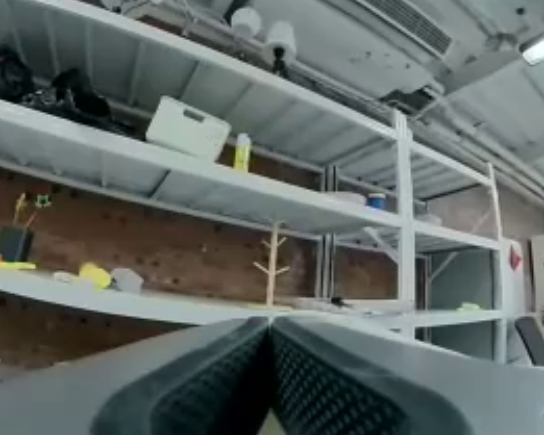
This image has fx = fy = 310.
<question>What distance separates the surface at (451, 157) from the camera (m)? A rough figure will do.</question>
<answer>2.86 metres</answer>
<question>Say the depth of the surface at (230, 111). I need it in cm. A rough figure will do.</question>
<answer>133 centimetres</answer>
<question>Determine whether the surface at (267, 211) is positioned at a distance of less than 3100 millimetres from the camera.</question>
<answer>yes</answer>
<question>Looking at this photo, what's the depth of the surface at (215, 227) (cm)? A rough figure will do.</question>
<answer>157 centimetres</answer>
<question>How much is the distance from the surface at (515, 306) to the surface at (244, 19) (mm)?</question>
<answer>2397 millimetres</answer>
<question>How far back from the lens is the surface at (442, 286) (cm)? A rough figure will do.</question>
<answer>208 centimetres</answer>
